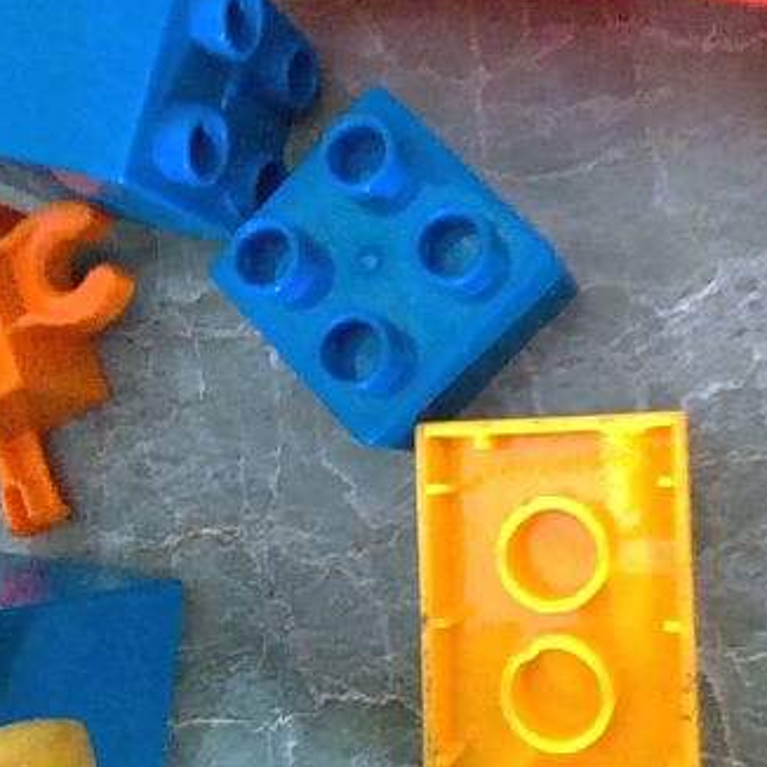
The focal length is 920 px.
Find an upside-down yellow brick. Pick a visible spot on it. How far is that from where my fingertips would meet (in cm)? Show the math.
Where the fingertips would meet: at (477, 766), depth: about 9.3 cm
Upside-down yellow brick: at (558, 688), depth: about 10.8 cm
Ahead = object depth - fingertip depth = 10.8 - 9.3 = 1.5 cm
Right of the fingertips: about 1.0 cm
Down from the fingertips: about -0.4 cm
Total distance = sqrt(ahead^2 + right^2 + down^2) = sqrt(1.5^2 + 1.0^2 + (-0.4)^2) = 1.8 cm
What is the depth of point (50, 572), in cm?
12.6
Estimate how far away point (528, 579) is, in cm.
10.8
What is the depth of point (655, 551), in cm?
10.5
